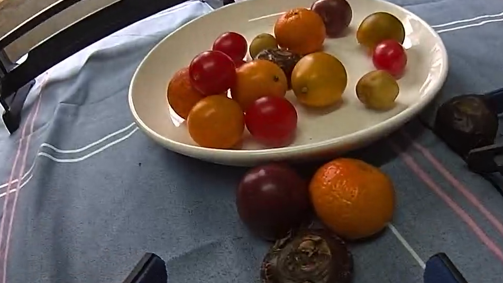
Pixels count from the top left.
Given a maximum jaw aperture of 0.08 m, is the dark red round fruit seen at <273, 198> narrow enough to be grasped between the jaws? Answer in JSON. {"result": true}
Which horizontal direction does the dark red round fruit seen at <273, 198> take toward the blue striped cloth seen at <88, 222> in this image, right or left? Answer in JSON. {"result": "left"}
